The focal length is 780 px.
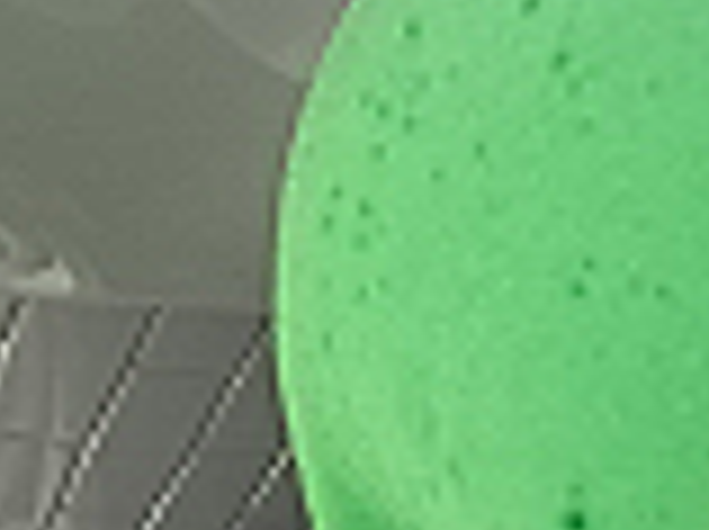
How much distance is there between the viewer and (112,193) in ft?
0.88

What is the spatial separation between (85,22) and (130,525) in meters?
0.54

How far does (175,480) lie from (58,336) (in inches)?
7.43

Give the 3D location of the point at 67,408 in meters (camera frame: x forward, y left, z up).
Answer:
(0.571, 0.200, -0.102)

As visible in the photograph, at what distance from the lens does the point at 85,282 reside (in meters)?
0.30

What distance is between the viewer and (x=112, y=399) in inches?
22.83

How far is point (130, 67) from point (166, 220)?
5.7cm

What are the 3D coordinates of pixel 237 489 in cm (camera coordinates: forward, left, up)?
(69.2, 10.1, -19.8)

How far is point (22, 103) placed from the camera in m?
0.24

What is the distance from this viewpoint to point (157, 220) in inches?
10.99

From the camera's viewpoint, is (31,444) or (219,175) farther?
(31,444)

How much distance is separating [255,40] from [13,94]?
7.0 cm

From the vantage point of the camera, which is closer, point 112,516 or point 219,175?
point 219,175

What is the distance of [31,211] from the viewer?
0.27m

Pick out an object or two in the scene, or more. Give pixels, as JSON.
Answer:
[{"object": "sponge", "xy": [614, 318]}]

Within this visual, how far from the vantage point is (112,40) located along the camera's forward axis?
236 mm

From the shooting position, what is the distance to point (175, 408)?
60.5cm
